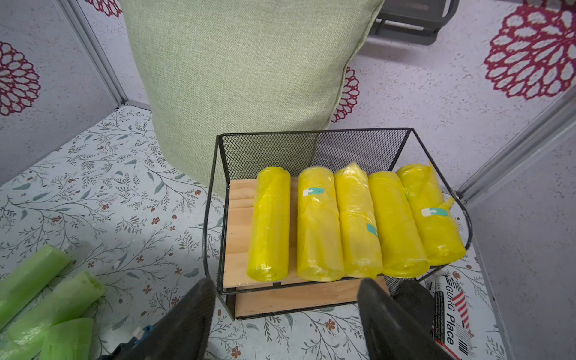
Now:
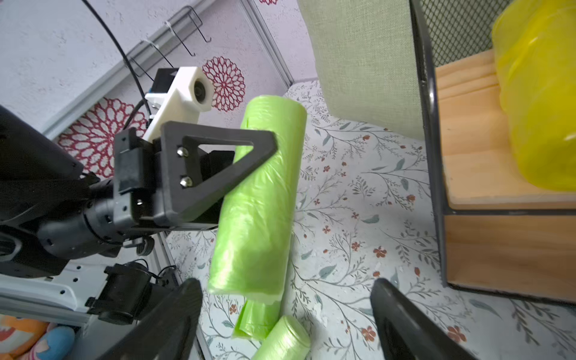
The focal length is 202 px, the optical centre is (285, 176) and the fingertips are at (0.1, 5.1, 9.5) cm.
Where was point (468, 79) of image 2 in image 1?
[249, 197]
